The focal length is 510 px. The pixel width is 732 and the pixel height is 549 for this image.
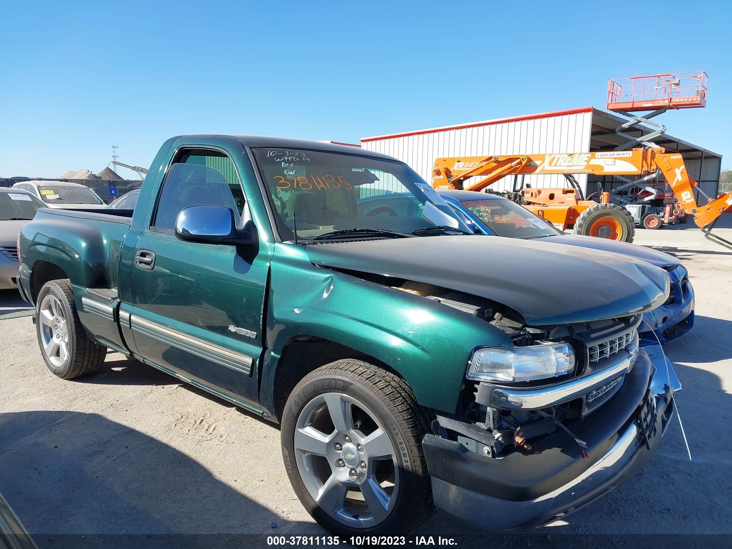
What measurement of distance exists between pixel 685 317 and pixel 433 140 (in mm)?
24567

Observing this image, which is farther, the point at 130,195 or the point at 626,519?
the point at 130,195

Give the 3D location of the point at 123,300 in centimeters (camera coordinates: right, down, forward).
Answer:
(-165, 18, 349)

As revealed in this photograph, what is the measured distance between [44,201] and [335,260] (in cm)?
1034

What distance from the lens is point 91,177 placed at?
200 feet

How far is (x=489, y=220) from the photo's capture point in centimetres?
639

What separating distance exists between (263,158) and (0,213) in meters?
7.29

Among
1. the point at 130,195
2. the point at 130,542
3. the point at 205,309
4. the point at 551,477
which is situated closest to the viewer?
the point at 551,477

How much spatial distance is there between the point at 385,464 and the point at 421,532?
1.47 feet

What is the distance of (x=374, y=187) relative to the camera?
143 inches

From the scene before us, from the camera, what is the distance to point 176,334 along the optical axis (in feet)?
10.1

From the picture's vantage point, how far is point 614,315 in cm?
212

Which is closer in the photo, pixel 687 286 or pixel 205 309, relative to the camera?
pixel 205 309

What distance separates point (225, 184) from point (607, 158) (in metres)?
14.0

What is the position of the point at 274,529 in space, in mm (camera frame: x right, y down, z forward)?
(-441, 1236, 2473)

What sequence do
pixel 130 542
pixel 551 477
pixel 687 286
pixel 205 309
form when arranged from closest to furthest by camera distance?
pixel 551 477 → pixel 130 542 → pixel 205 309 → pixel 687 286

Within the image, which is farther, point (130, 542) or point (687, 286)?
point (687, 286)

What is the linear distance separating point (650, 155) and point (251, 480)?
47.3 feet

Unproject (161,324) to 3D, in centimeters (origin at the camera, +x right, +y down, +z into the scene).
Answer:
(-128, 31, 318)

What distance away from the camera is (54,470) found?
2936 millimetres

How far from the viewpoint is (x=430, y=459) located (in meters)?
1.97

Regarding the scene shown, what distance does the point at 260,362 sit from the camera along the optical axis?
103 inches

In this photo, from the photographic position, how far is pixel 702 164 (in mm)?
42844
